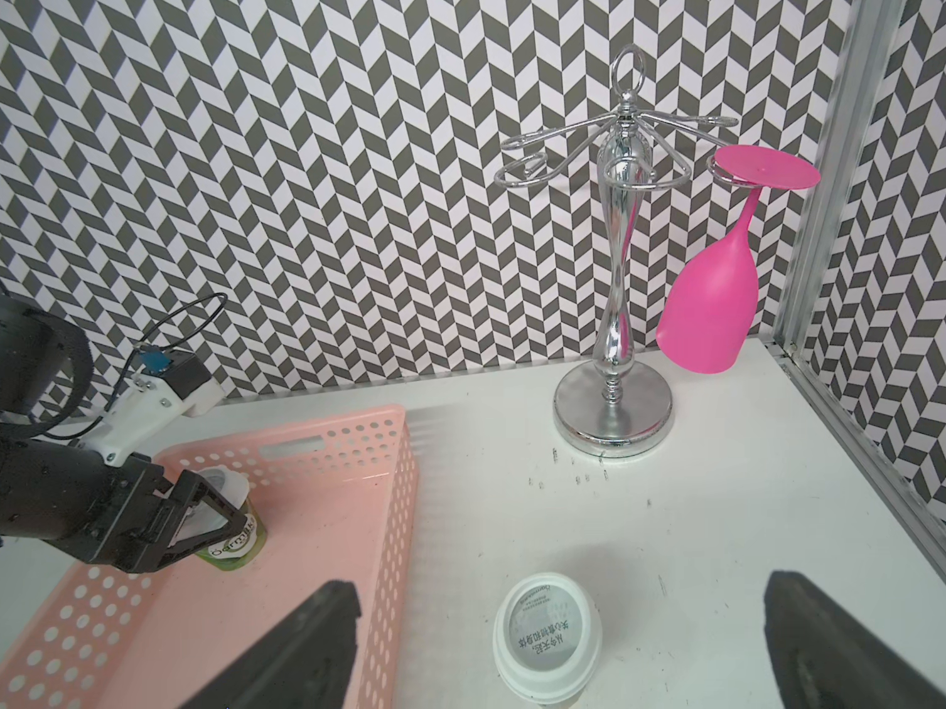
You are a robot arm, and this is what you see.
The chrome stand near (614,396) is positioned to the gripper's right.
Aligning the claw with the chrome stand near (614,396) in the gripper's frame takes 92 millimetres right and 184 millimetres down.
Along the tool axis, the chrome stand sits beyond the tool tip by 366 millimetres.
